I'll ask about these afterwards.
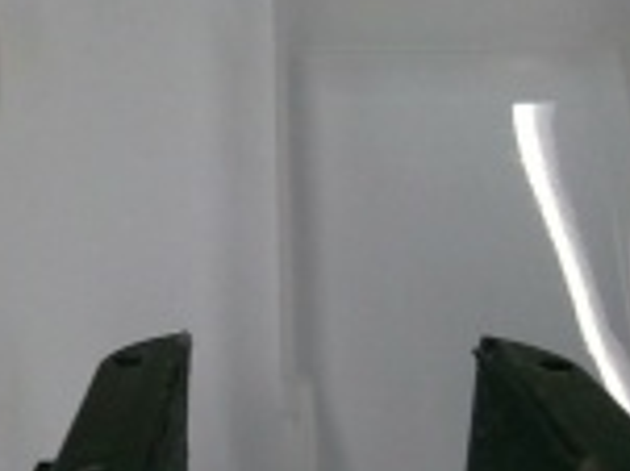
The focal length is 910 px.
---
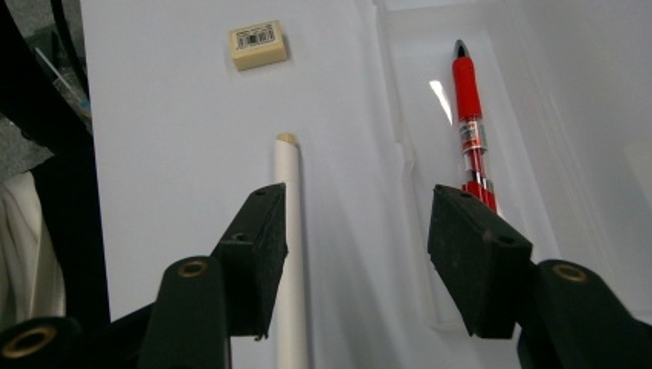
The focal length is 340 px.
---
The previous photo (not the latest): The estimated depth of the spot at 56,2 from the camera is 18.8 cm.
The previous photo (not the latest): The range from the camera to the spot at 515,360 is 9.4 cm.
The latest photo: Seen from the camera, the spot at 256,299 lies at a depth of 7.3 cm.
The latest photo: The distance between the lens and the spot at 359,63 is 20.5 cm.
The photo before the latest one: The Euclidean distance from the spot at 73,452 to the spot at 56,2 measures 13.4 cm.
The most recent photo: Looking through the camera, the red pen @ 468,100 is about 17.6 cm away.
